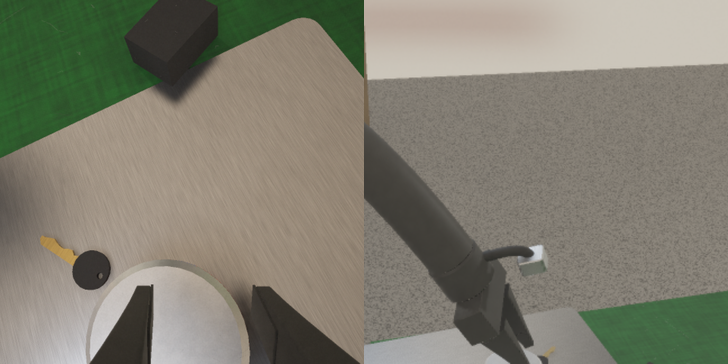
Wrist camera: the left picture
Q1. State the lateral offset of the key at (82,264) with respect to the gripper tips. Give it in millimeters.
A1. Left 71 mm

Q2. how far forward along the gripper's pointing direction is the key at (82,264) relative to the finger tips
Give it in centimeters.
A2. Approx. 7.1 cm

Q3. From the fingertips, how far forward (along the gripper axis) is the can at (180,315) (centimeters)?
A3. Approx. 2.1 cm

